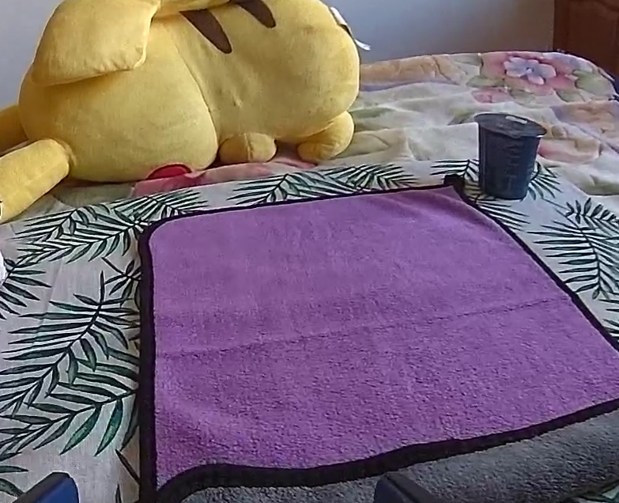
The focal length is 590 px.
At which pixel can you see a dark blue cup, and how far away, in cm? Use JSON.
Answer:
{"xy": [505, 154], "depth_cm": 50.9}

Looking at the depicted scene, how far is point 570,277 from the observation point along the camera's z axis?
412 mm

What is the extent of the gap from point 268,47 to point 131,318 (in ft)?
1.235

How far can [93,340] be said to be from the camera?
34.0 centimetres

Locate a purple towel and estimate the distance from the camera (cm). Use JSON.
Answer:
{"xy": [366, 319], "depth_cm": 35.4}

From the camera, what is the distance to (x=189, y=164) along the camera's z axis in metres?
0.622

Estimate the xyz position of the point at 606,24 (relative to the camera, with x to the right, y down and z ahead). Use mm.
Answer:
(919, -721, 1547)

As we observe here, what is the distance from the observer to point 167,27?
60.1 cm

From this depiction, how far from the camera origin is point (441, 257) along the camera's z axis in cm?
42.2

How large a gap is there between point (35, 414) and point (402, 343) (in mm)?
209

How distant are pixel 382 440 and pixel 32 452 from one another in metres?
0.170

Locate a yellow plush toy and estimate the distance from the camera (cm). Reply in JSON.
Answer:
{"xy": [190, 75], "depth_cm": 60.4}

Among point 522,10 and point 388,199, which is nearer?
point 388,199

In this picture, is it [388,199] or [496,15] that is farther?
[496,15]

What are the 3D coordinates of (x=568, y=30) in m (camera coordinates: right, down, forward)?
(0.866, -0.754, 1.728)

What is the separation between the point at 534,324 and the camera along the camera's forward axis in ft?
1.157

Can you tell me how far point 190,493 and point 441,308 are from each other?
210 mm

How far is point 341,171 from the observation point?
22.50 inches

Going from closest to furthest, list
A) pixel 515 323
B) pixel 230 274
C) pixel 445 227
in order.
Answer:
pixel 515 323, pixel 230 274, pixel 445 227

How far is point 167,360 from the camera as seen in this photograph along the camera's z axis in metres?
0.318
